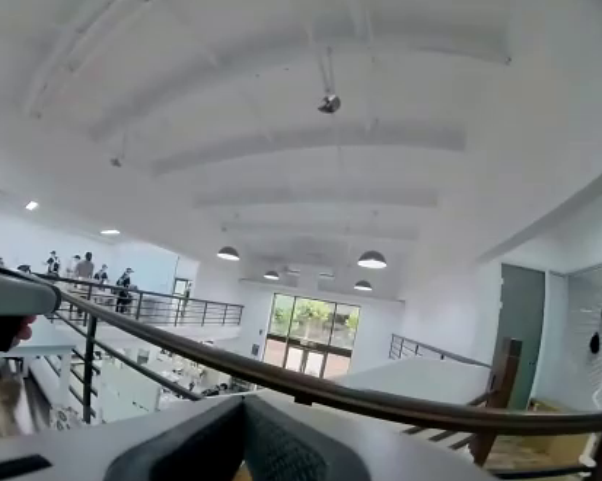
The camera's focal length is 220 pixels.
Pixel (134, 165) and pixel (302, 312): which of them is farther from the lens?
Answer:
Pixel (302, 312)
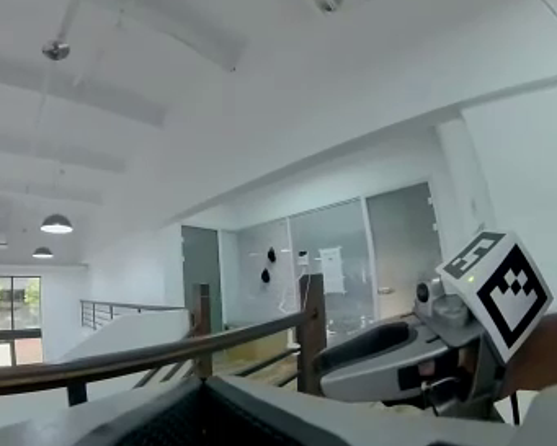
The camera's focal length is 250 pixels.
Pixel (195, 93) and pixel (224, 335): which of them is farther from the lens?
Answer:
Pixel (195, 93)
